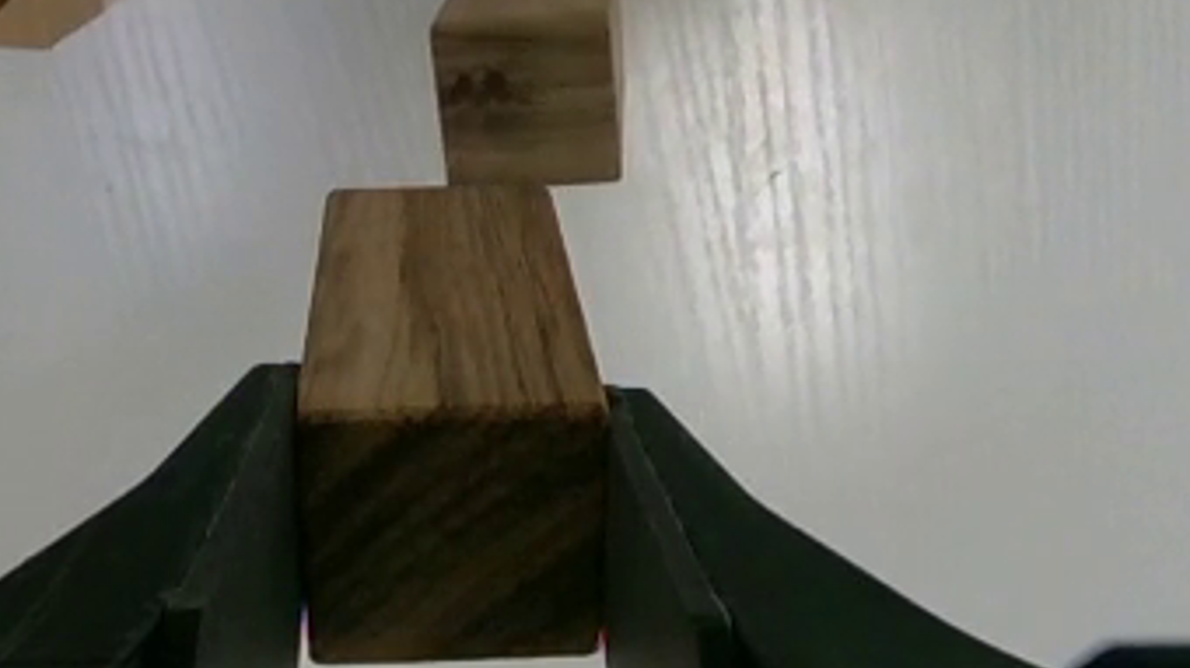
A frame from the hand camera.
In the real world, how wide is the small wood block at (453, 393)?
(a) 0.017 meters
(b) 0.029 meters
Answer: b
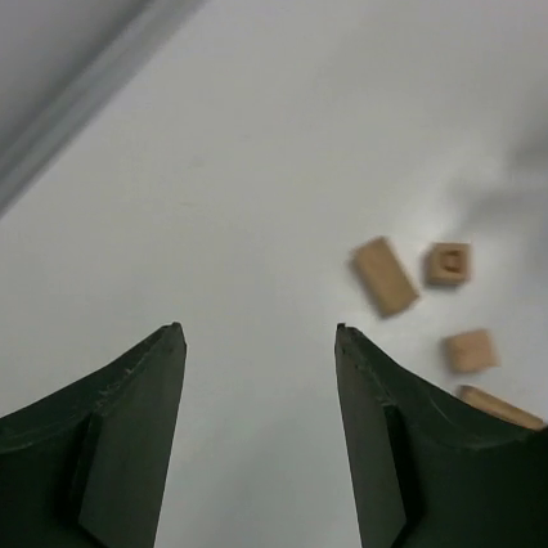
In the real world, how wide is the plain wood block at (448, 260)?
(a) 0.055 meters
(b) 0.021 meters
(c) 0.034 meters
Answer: c
